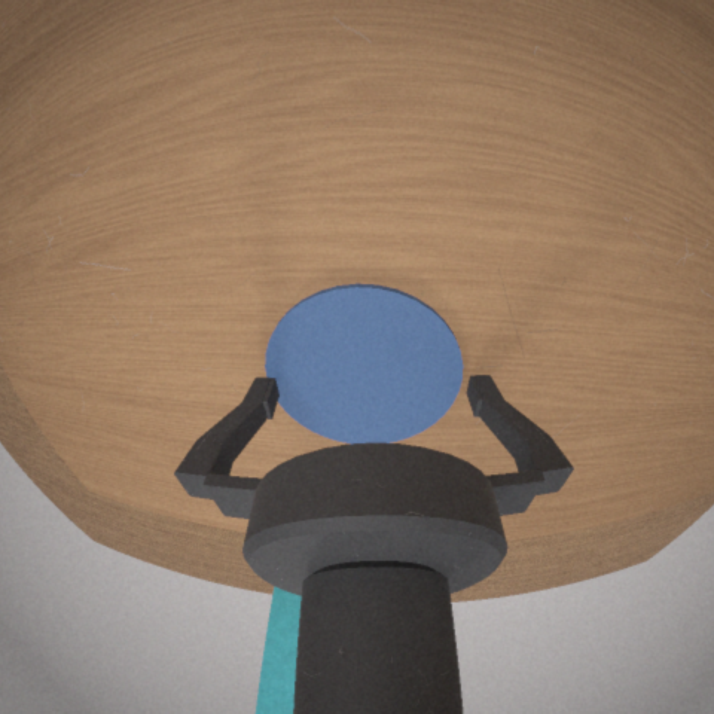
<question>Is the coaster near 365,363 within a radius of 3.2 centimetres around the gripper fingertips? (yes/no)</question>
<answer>yes</answer>
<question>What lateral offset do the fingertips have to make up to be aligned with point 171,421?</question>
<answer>left: 13.6 centimetres</answer>
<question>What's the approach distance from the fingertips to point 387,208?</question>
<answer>0.5 centimetres</answer>
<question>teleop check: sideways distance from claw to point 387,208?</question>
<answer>right: 0.6 centimetres</answer>
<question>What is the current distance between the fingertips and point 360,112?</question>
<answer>12.1 centimetres</answer>
